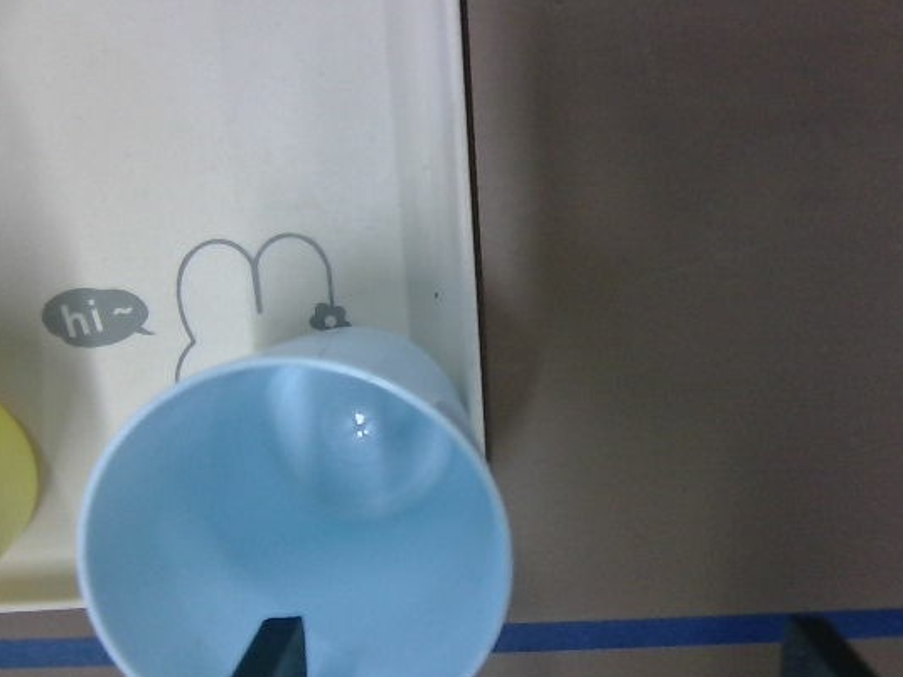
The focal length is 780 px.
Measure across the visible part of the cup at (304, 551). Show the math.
Physical size: about 7.6 cm
Endpoints: (94, 630), (494, 482)
Size in the image = sqrt((494 - 94)^2 + (630 - 482)^2) = 427 px
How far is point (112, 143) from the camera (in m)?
0.20
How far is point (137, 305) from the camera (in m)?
0.21
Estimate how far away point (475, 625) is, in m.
0.15
